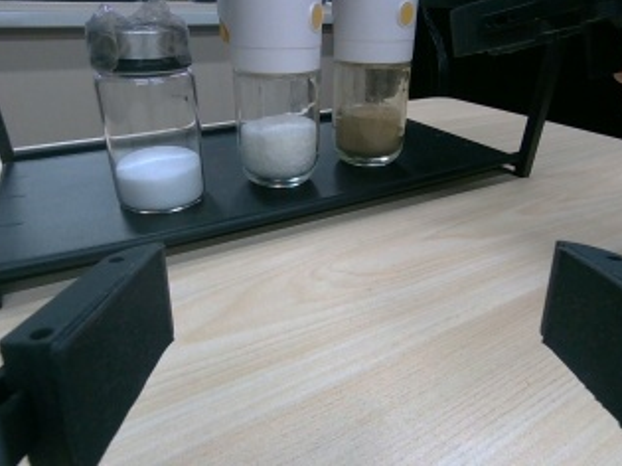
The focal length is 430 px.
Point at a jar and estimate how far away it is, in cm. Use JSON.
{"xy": [376, 16], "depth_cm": 28.9}
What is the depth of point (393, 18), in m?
0.29
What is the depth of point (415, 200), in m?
0.33
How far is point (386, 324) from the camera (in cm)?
19.9
